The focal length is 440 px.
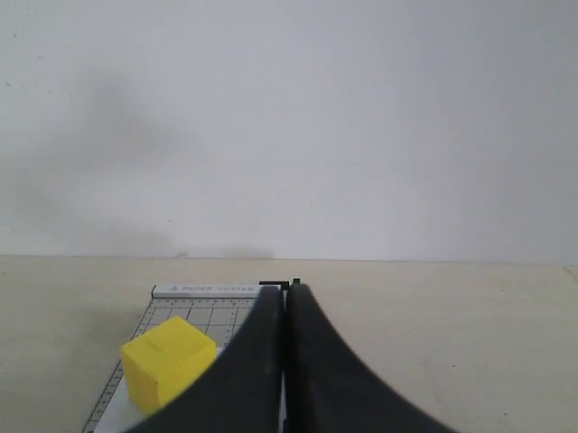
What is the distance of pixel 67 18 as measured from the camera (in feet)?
1.93

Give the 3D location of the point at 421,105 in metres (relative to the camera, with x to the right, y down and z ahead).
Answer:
(0.181, -0.114, 0.594)

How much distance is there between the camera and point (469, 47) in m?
0.56

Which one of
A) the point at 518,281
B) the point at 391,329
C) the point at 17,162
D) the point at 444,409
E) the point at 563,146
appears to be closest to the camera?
the point at 444,409

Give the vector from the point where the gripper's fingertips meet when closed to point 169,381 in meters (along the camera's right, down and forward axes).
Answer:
(-0.096, 0.123, 0.252)

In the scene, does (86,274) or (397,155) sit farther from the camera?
(86,274)

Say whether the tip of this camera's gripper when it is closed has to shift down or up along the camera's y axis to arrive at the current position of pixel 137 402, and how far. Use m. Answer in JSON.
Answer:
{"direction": "down", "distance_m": 0.158}

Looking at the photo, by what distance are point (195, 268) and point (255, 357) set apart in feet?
2.09

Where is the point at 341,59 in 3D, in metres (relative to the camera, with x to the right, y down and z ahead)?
(0.074, -0.170, 0.578)

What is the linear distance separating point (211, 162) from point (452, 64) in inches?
13.87

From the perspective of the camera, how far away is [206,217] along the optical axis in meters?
0.70

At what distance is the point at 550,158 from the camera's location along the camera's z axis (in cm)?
61.0

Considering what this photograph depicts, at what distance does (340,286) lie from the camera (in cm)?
64.2

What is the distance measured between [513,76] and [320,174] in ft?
0.91

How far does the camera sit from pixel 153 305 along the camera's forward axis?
0.55 meters

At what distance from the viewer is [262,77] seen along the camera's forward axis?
1.956 ft

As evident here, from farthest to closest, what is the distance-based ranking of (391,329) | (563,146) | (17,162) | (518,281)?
(17,162)
(518,281)
(563,146)
(391,329)

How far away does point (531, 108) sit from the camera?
0.58 metres

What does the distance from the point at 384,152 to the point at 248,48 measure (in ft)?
0.76

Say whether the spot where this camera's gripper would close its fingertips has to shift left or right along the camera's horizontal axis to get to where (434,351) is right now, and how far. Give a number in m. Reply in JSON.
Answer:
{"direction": "right", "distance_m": 0.173}

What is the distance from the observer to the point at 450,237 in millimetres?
674

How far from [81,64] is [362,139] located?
397 mm

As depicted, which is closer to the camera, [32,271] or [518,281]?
[518,281]

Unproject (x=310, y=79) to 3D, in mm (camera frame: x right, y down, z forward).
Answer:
(34, -148, 592)

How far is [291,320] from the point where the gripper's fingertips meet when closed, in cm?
2.5

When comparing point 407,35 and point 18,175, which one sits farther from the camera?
point 18,175

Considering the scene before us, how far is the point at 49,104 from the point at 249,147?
29.0 cm
